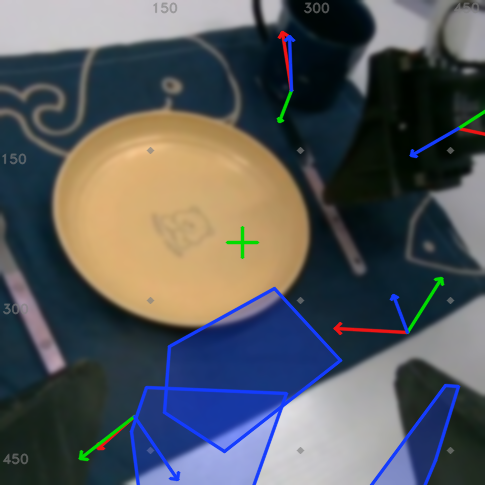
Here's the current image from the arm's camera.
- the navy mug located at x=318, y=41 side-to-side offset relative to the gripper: 4.8 centimeters right
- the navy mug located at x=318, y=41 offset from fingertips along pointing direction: 39.0 centimeters
